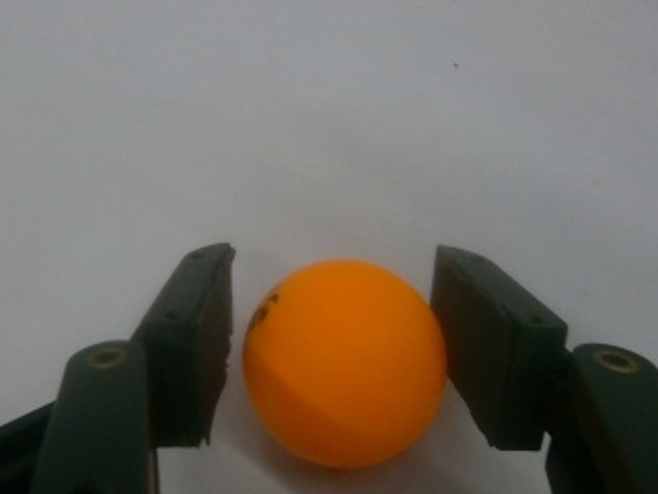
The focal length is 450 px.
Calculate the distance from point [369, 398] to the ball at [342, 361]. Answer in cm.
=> 0.8 cm
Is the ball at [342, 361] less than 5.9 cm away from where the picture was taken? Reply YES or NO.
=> NO
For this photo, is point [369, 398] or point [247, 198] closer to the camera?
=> point [369, 398]
